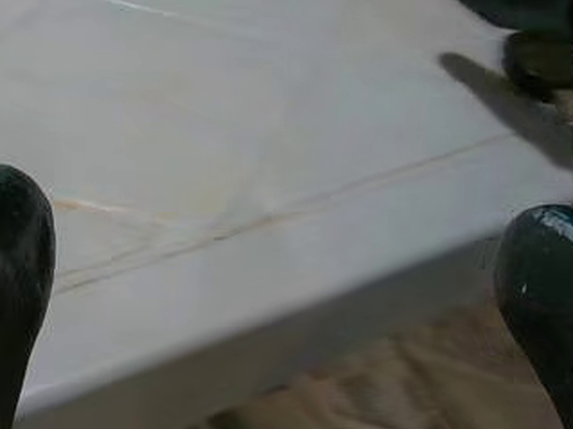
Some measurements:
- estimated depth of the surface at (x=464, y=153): 257 mm
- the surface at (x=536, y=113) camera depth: 280 mm
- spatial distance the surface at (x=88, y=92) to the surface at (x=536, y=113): 165 mm
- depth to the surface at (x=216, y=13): 293 mm
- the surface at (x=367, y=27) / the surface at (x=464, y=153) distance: 78 mm
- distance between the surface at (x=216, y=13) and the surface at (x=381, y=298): 142 mm
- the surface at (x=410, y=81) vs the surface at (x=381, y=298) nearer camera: The surface at (x=381, y=298)
